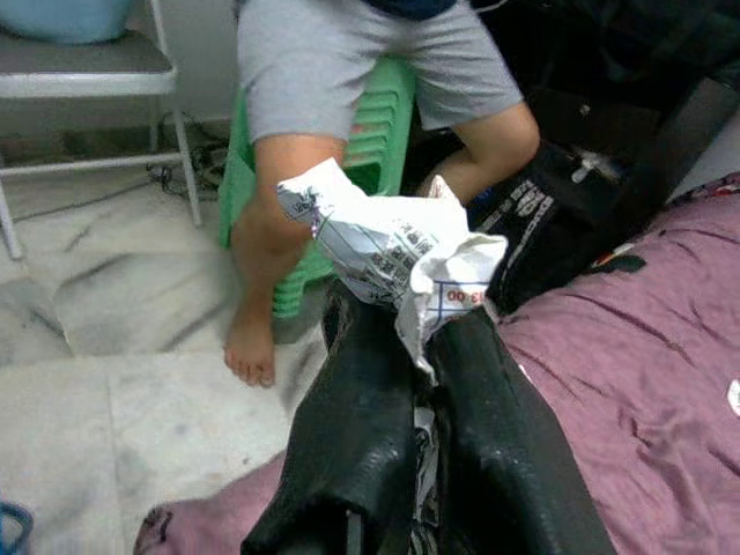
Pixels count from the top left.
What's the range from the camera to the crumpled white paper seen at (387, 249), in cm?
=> 7.0 centimeters
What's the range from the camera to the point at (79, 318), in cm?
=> 95.4 centimeters
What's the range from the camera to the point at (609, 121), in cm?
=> 90.9 centimeters
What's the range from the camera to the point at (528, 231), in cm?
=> 99.5 centimeters
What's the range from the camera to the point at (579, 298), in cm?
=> 58.7 centimeters
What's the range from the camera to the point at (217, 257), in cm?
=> 115.3 centimeters
